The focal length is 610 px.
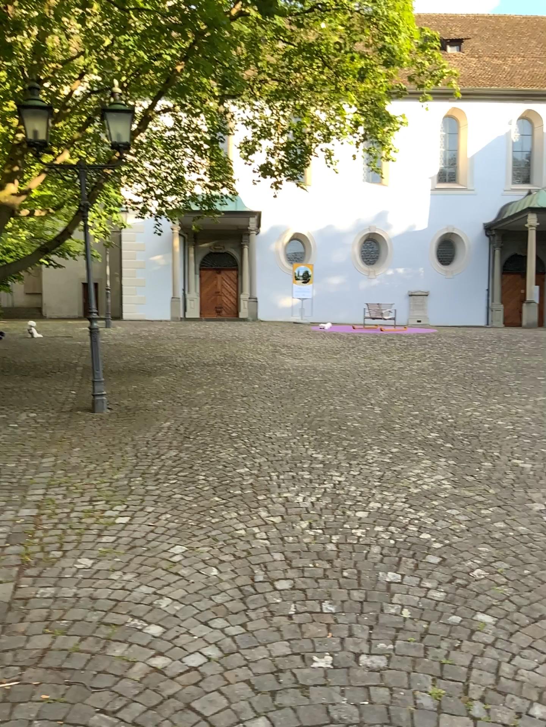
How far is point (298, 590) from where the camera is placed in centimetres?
273

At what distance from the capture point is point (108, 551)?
3.18m

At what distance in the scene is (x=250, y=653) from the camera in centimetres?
227

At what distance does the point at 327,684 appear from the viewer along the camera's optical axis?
209cm

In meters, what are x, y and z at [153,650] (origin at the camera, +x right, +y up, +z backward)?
(-0.45, -1.11, -2.29)

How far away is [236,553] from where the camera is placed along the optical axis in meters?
3.12

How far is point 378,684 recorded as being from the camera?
6.82 ft

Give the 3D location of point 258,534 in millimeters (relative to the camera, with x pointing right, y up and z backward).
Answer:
(-73, -992, -3373)

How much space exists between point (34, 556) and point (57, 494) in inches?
39.1

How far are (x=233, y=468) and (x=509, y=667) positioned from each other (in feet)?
9.00

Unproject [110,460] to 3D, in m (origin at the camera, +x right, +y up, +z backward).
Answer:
(-1.30, -0.85, -4.91)

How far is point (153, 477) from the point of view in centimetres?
447

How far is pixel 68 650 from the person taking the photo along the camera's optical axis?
2297 millimetres

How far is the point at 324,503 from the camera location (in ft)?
12.7
